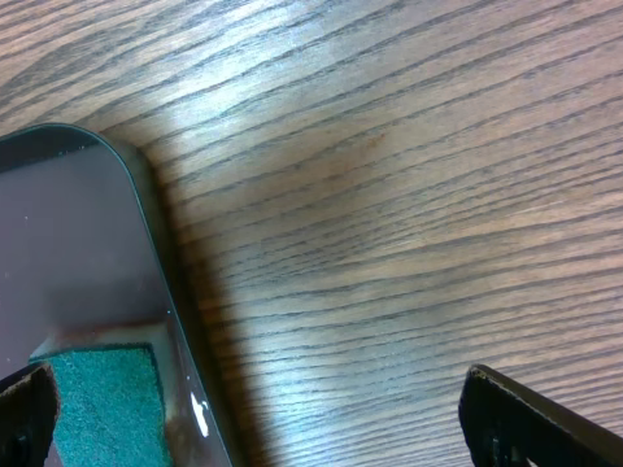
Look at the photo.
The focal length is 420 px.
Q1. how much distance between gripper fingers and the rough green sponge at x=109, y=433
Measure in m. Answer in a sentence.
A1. The rough green sponge at x=109, y=433 lies roughly 0.112 m from the fingertips.

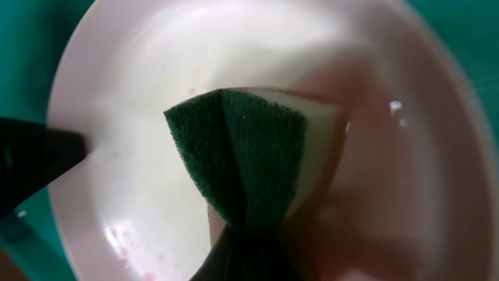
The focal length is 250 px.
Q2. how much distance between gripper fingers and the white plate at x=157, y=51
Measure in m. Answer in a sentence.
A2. The white plate at x=157, y=51 lies roughly 0.091 m from the fingertips.

